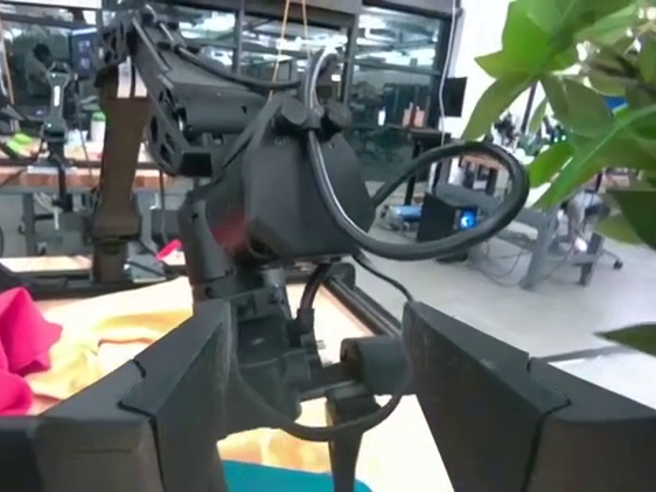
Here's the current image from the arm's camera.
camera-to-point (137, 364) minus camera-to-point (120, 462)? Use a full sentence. From the viewpoint, point (137, 364) is farther than point (120, 462) by approximately 2.4 centimeters.
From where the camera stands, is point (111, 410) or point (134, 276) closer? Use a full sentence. In the depth comparison of point (111, 410) and point (134, 276), the closer one is point (111, 410).
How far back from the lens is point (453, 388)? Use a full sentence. The distance between the camera and point (453, 388) comes out to 8.6 centimeters.
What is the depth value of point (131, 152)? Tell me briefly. From the lens, point (131, 152) is about 53.8 centimeters away.
